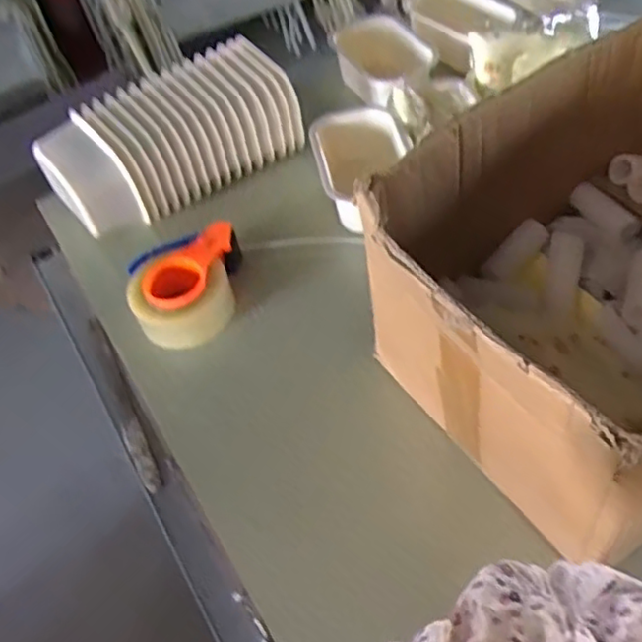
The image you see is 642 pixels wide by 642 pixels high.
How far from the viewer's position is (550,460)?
1.697ft

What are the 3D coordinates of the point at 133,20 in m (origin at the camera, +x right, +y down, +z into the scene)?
(-0.469, -0.752, 1.672)

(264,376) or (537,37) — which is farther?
(537,37)

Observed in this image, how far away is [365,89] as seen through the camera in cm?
100.1

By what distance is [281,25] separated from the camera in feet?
6.742

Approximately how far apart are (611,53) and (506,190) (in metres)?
0.172

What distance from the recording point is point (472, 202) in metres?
0.707

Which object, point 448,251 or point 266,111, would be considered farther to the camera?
point 266,111

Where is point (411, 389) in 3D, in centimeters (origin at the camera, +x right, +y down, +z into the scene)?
(9.9, 7.5, 73.3)

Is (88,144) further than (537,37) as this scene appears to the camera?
No

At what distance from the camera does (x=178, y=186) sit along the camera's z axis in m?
0.890

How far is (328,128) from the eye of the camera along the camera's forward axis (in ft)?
2.940

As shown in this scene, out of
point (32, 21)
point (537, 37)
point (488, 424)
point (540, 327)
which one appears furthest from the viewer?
point (32, 21)

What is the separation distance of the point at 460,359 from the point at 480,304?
17.5 cm

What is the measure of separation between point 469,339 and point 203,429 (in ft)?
1.282

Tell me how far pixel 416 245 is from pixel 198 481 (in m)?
0.360

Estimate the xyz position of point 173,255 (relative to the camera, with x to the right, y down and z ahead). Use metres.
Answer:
(-0.185, -0.082, 0.839)

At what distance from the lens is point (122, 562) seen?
1.652m

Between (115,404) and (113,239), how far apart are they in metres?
0.226

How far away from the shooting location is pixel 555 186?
2.587ft

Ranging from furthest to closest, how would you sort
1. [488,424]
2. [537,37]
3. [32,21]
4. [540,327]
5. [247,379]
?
[32,21], [537,37], [247,379], [540,327], [488,424]

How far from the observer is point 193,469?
0.764m

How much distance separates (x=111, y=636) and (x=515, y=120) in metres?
1.696
